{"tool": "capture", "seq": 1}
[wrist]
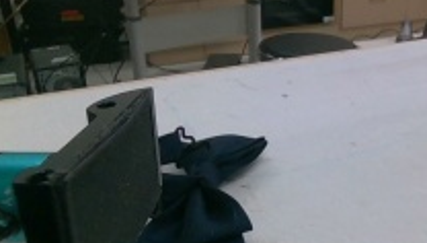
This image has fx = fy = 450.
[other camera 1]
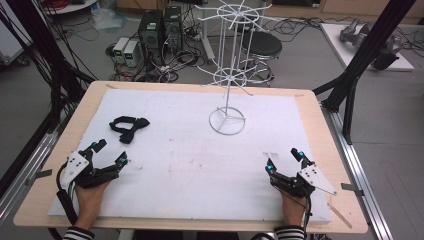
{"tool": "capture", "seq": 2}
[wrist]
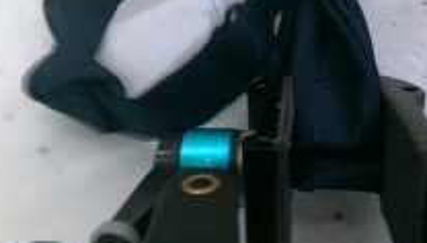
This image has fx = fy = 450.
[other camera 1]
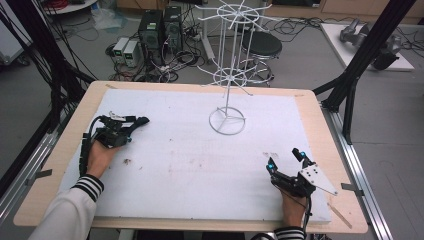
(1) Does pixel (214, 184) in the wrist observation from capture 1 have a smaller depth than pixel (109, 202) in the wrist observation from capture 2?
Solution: no
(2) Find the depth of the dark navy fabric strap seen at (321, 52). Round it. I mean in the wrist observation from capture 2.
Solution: 9 centimeters
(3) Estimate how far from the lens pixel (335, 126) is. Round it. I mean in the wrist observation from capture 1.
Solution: 31 centimeters
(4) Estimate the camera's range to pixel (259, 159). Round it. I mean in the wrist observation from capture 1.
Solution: 27 centimeters
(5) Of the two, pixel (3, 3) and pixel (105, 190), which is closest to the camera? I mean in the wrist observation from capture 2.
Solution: pixel (105, 190)
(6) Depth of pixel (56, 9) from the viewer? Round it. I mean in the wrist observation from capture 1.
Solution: 257 centimeters
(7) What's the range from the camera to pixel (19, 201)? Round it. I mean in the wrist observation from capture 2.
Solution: 13 centimeters
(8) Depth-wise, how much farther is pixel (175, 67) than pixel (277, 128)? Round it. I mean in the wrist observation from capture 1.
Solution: 235 centimeters
